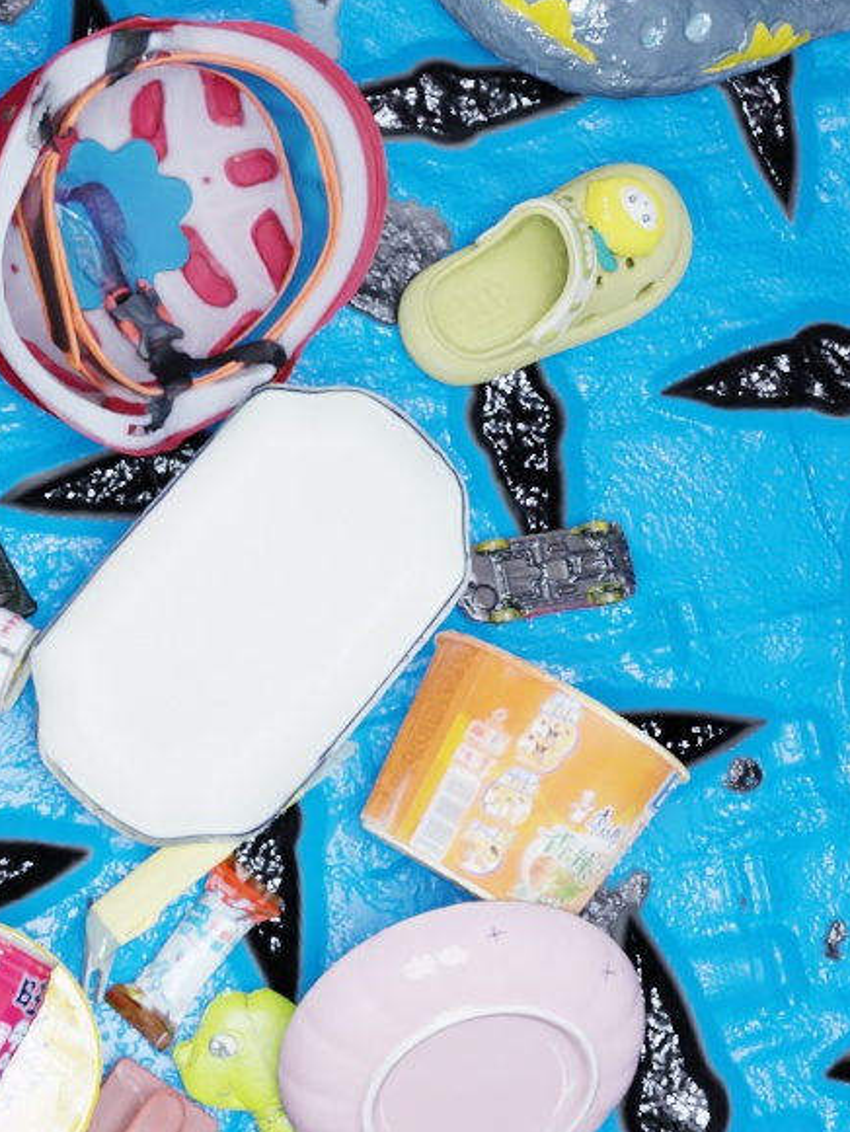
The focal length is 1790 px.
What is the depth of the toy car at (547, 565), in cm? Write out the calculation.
Endpoints: (461, 598), (633, 565)
Physical size ~ 9.9 cm
Size in pixels = sqrt((633 - 461)**2 + (598 - 565)**2) = 175 px
Depth = focal length * physical size / size in pixels = 1790 * 9.9 / 175 = 101.3 cm
